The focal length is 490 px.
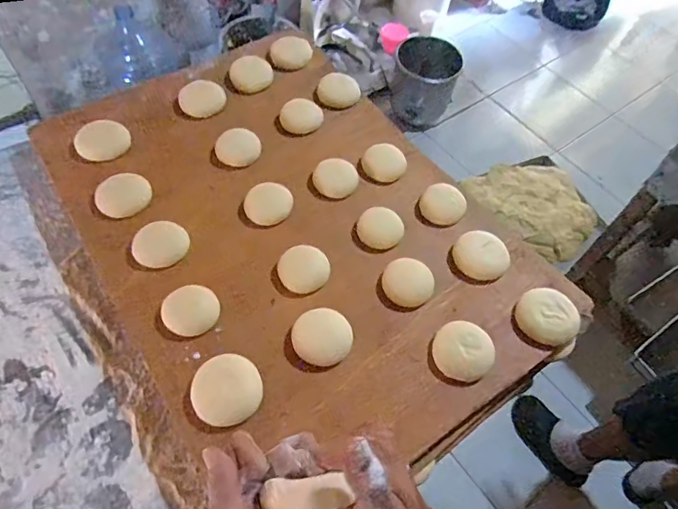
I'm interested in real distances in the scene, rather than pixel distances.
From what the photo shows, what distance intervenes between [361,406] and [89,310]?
329 millimetres

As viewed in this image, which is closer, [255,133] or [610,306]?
[255,133]

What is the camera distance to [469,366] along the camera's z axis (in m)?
0.479

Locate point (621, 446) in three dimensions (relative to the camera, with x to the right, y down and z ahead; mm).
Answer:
(711, 481, 1220)

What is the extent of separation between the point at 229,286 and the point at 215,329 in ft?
0.168

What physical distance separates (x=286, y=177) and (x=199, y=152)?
119 millimetres

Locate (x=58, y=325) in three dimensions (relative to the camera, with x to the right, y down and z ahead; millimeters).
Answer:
(-316, 80, 546)

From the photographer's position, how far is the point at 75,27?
1712 millimetres

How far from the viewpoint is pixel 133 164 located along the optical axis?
0.619m

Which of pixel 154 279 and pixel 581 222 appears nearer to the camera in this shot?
pixel 154 279

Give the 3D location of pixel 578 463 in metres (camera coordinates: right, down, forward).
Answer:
(0.644, 0.560, 1.305)

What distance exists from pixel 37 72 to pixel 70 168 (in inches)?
58.76

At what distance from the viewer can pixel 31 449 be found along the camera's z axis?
1.557 feet

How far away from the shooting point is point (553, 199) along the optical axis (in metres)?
1.731

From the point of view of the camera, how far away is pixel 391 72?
2222mm

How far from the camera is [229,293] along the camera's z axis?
519mm

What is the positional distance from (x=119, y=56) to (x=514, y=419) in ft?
5.829

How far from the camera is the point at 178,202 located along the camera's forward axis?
0.589 meters

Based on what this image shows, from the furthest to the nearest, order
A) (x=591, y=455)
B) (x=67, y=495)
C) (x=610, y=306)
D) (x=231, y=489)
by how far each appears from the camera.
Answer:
(x=610, y=306) → (x=591, y=455) → (x=67, y=495) → (x=231, y=489)

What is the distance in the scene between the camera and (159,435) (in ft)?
1.592

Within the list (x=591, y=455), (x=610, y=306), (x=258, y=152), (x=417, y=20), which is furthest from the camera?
(x=417, y=20)

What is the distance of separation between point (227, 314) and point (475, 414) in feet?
0.874
